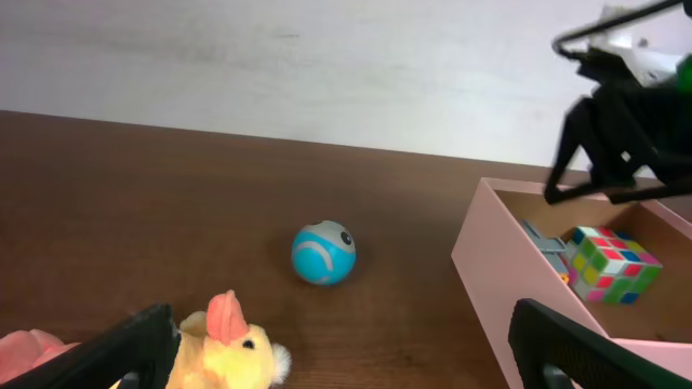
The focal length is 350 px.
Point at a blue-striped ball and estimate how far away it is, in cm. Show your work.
Location: (322, 254)
Edges: (323, 220), (323, 284)
Size in the image = 284 - 220 = 64 px
Real size: about 5.5 cm
Depth = focal length * real size / size in the image = 350 * 5.5 / 64 = 30.1 cm
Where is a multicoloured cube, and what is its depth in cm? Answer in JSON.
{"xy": [613, 268], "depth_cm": 33.6}
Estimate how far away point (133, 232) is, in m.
0.353
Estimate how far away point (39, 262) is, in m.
0.305
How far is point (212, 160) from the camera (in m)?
0.511
